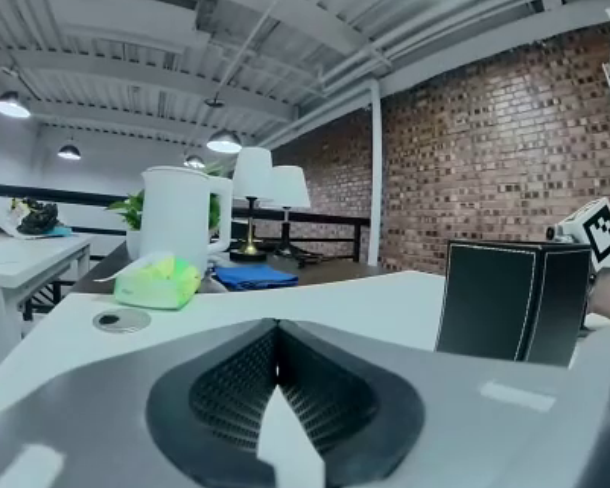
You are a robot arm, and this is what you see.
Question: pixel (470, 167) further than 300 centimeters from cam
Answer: nope

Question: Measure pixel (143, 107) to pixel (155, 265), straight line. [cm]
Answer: 495.2

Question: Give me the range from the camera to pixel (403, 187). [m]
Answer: 2.274

